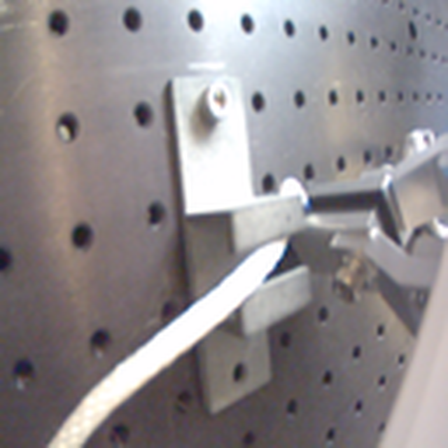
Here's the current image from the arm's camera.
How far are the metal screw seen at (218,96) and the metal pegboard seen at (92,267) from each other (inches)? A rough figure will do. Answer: roughly 2 inches
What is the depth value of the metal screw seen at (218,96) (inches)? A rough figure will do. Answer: About 5 inches.
